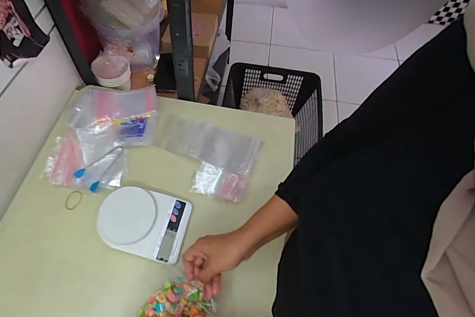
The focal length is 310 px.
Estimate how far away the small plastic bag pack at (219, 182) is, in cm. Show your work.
Edges: (194, 175), (245, 192)
True size ≈ 11.8 cm
Size in pixels = √((245 − 194)² + (192 − 175)²) = 54 px
Distance from the camera = focal length × true size / size in pixels = 310 × 11.8 / 54 = 67.7 cm
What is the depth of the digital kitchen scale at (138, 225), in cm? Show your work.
Edges: (98, 210), (185, 235)
True size ≈ 18.0 cm
Size in pixels = √((185 − 98)² + (235 − 210)²) = 91 px
Distance from the camera = focal length × true size / size in pixels = 310 × 18.0 / 91 = 61.3 cm
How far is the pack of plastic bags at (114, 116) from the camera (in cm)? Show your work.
Edges: (70, 114), (157, 114)
True size ≈ 21.4 cm
Size in pixels = 157 − 70 = 87 px
Distance from the camera = focal length × true size / size in pixels = 310 × 21.4 / 87 = 76.3 cm
